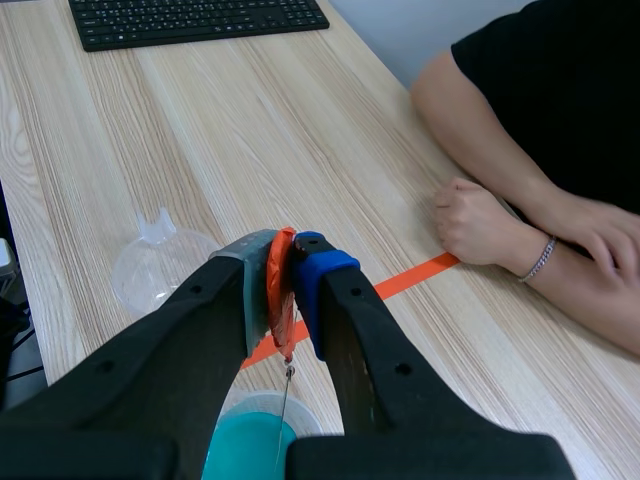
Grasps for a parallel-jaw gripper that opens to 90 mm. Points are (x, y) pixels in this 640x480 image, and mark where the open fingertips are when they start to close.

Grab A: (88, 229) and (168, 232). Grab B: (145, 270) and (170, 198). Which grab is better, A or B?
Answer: B

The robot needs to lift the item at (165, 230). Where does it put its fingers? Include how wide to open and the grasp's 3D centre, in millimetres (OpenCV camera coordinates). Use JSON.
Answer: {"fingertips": [[132, 243], [185, 228]], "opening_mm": 51, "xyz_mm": [-168, -2, 392]}

